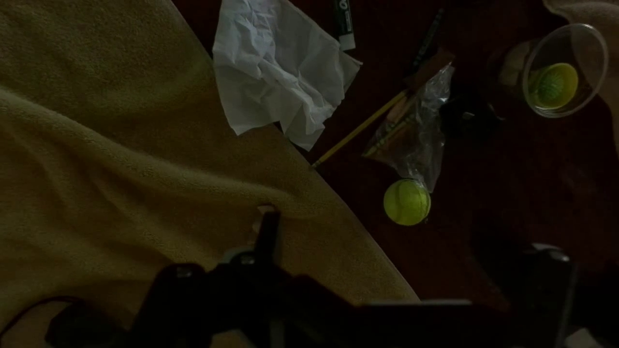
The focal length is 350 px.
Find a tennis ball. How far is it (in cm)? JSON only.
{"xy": [407, 202], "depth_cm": 46.5}
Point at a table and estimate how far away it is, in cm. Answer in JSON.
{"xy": [513, 183], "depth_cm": 54.4}
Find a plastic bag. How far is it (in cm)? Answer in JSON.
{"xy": [427, 131], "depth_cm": 43.1}
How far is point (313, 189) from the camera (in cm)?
49.0
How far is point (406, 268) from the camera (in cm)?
57.3
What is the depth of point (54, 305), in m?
0.507
